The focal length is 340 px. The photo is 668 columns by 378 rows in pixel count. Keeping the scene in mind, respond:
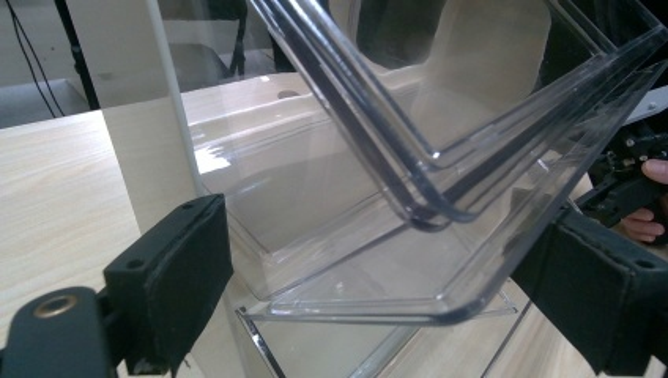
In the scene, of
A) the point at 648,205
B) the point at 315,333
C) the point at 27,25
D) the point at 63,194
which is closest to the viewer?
the point at 315,333

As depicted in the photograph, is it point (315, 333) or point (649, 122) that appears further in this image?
point (649, 122)

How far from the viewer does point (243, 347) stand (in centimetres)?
11.6

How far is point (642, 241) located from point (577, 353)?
0.651ft

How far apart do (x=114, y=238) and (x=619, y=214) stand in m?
0.455

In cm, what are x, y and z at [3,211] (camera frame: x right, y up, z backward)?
(-27.5, -1.9, -28.3)

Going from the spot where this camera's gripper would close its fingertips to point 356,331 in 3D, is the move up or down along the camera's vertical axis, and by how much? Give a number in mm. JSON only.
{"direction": "down", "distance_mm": 95}

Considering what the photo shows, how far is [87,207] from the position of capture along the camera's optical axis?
300mm

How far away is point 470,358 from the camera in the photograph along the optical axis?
24.5 cm

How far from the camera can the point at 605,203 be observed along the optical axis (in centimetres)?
32.3

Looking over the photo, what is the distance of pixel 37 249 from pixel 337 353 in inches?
9.50

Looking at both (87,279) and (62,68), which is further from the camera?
(62,68)

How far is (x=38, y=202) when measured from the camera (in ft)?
0.972

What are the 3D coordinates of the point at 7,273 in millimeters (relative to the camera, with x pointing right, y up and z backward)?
(-233, -60, -242)

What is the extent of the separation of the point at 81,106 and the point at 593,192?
4.921 feet

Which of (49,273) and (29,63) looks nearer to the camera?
(49,273)

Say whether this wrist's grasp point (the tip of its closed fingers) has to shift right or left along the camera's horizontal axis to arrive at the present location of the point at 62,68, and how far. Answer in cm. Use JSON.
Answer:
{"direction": "left", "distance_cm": 103.2}

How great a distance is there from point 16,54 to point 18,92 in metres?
0.133

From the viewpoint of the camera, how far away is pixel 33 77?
123.3 centimetres

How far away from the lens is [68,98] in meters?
1.253

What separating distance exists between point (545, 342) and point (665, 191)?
0.200 metres

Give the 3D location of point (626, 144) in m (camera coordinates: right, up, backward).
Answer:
(0.275, 0.043, -0.320)

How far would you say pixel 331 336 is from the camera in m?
0.242

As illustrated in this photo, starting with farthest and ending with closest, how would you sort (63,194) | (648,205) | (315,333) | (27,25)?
(27,25) > (648,205) > (63,194) > (315,333)

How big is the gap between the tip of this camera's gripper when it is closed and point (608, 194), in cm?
33.2

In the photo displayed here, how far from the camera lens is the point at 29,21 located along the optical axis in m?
1.165

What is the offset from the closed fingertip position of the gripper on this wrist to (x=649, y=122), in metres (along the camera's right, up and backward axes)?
(0.279, 0.069, -0.197)
